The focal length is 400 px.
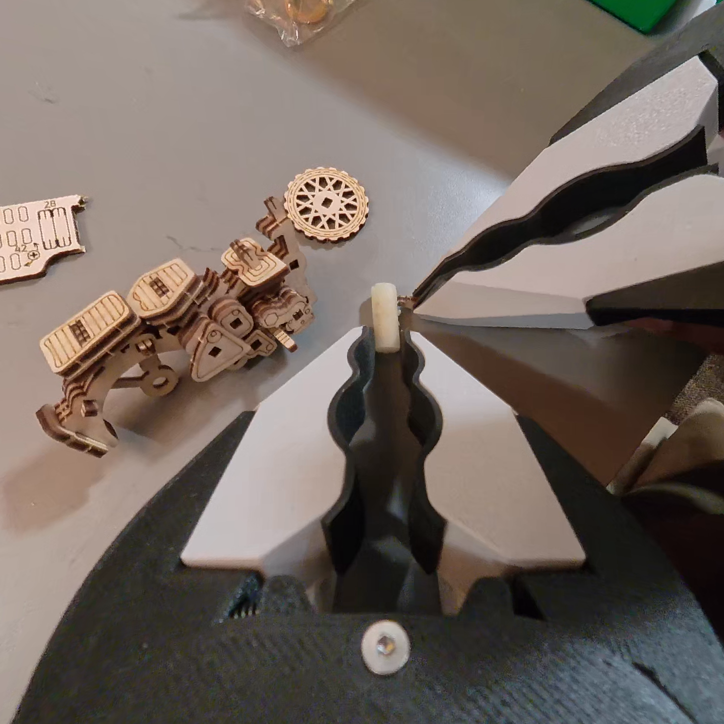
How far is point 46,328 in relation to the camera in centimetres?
14.8

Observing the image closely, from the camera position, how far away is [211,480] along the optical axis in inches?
3.12

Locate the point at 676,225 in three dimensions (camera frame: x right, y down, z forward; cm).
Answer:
(7.7, -3.3, 9.2)

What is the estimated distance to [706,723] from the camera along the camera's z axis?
0.140 feet

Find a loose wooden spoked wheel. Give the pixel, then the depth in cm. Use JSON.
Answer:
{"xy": [326, 211], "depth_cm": 16.5}

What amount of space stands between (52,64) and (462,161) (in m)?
0.171

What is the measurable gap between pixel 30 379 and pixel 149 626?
121 millimetres

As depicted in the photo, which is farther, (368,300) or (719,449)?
(719,449)

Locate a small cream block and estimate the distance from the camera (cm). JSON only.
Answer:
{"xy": [385, 317], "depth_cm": 14.9}

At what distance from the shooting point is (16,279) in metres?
0.150

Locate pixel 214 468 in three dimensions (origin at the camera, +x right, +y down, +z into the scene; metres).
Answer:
(-0.028, 0.021, 0.082)

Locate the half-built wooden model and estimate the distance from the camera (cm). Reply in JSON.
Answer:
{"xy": [172, 324], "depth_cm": 11.7}

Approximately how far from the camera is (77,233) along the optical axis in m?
0.157

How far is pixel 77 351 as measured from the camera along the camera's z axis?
107 mm

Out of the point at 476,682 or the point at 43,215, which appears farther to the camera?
the point at 43,215

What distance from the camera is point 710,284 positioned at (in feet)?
0.275

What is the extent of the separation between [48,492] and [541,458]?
147 millimetres

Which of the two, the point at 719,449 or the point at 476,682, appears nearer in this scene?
the point at 476,682

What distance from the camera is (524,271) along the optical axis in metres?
0.116

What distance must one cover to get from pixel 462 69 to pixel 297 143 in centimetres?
9.1

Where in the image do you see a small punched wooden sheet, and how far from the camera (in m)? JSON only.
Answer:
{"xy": [21, 240], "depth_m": 0.152}
